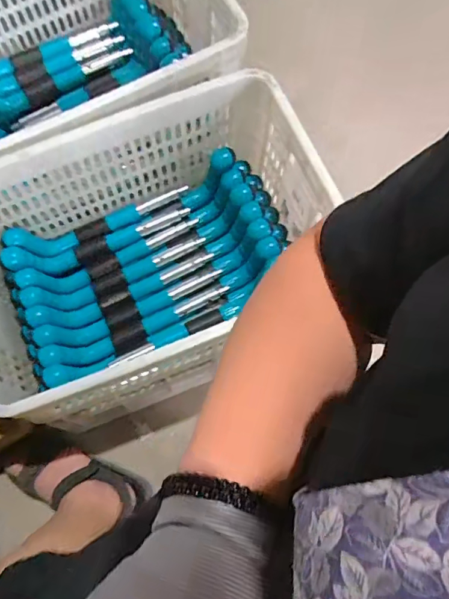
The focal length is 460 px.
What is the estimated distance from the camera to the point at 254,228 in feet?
2.511

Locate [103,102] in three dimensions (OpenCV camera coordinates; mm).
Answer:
(-176, -280, 693)

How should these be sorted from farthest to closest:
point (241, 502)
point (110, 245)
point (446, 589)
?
1. point (110, 245)
2. point (241, 502)
3. point (446, 589)

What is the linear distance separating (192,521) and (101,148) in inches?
24.27

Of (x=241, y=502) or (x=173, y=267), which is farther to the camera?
(x=173, y=267)

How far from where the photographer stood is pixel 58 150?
669 mm

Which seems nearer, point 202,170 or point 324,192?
point 324,192

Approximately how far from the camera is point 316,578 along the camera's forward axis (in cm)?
16.3

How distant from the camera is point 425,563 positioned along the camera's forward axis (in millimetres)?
135

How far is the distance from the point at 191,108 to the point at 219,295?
0.286 metres

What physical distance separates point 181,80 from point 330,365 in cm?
60.8

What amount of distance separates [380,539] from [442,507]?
0.024 m

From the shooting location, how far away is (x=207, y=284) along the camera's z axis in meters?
0.798

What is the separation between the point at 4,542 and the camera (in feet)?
2.395

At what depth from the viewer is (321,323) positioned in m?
0.284

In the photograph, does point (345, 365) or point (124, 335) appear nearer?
point (345, 365)

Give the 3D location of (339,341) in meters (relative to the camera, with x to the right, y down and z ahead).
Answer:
(0.068, 0.026, 0.279)

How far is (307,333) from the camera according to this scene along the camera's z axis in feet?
0.933

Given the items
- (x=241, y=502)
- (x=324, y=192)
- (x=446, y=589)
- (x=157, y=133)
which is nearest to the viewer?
(x=446, y=589)

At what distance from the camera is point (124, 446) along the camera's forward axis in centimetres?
77.0

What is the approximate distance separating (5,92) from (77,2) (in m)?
0.219

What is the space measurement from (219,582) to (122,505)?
1.792 feet

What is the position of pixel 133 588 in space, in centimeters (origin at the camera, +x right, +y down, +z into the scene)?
(-4.2, 13.2, 19.5)
